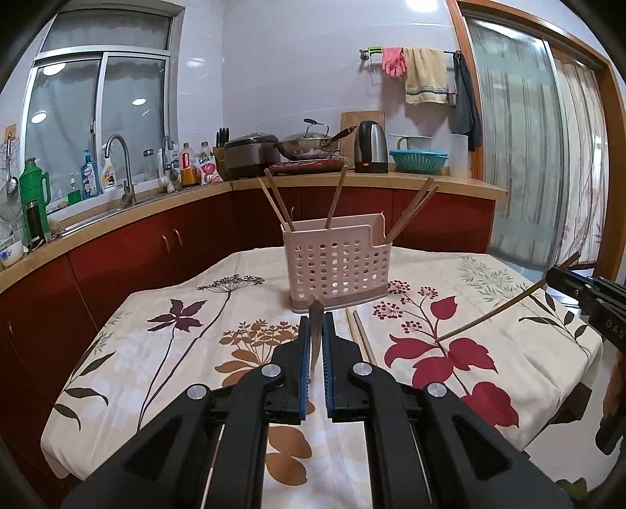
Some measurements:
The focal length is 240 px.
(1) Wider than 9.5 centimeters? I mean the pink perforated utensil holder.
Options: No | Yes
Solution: Yes
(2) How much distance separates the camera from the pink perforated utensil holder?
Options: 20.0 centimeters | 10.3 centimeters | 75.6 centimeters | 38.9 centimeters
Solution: 38.9 centimeters
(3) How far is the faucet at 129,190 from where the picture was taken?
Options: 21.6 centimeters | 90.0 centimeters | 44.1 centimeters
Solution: 90.0 centimeters
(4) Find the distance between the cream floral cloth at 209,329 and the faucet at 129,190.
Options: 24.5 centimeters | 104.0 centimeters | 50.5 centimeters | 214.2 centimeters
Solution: 104.0 centimeters
